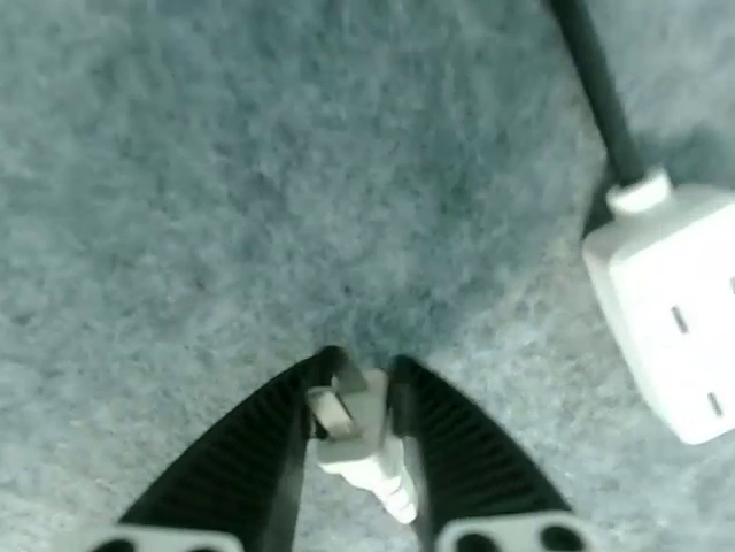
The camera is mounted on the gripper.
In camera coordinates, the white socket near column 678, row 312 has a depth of 10 centimeters.
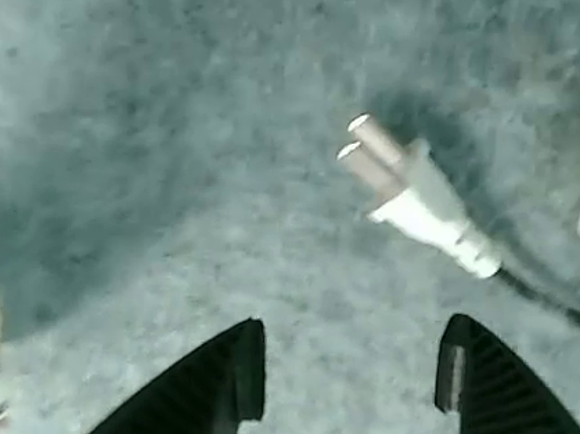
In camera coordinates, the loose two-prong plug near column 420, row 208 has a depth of 15 centimeters.
